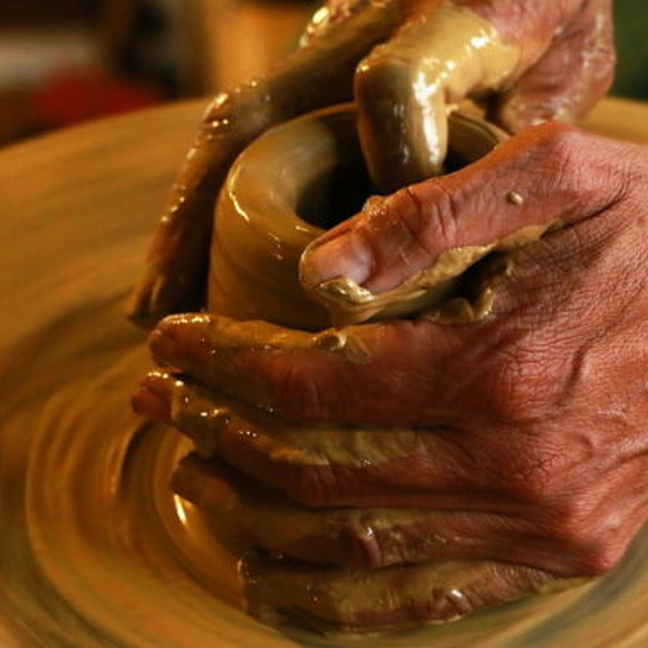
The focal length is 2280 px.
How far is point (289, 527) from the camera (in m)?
0.607
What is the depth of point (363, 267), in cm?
57.6
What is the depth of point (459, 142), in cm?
63.8
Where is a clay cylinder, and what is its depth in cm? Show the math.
Pixel: (299, 213)
Edges: (208, 291), (461, 115)
Apparent size = √((461 - 208)² + (291 - 115)²) = 308 px
Real size ≈ 8.5 cm
Depth = focal length × real size / apparent size = 2280 × 8.5 / 308 = 62.9 cm
